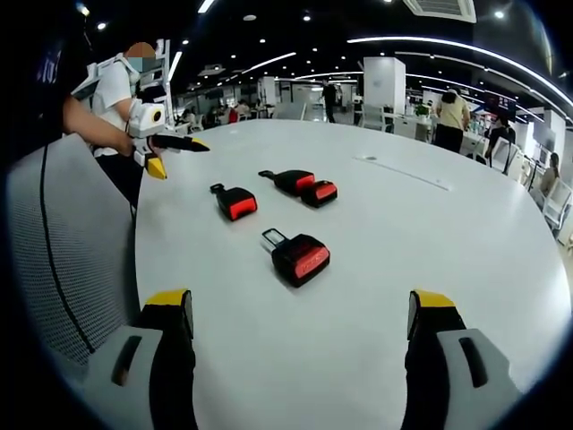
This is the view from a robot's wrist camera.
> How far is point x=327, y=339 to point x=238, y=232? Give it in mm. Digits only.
182
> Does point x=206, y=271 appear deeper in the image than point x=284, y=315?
Yep
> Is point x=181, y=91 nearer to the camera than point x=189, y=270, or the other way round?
point x=189, y=270
